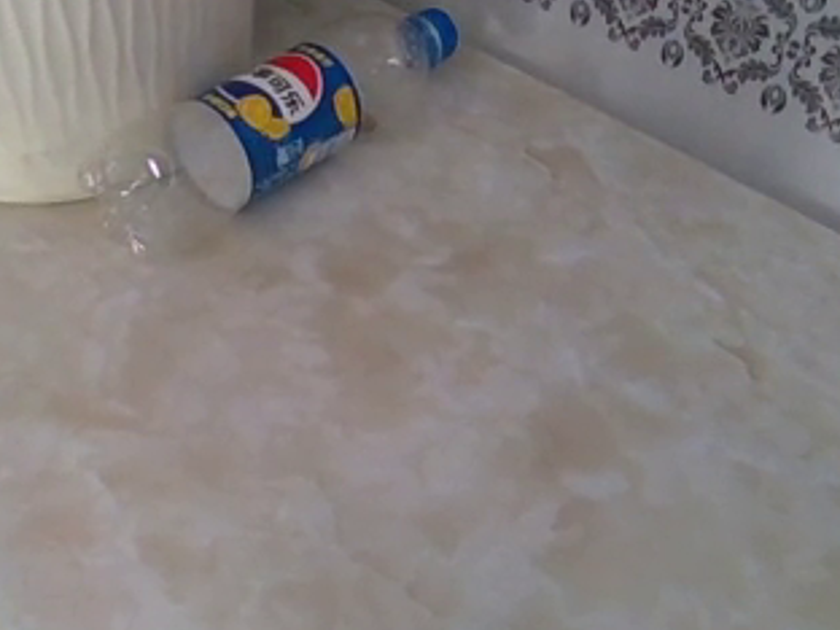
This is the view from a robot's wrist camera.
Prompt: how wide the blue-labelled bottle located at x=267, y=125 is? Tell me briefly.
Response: Width-wise, the blue-labelled bottle located at x=267, y=125 comes in at 2 in.

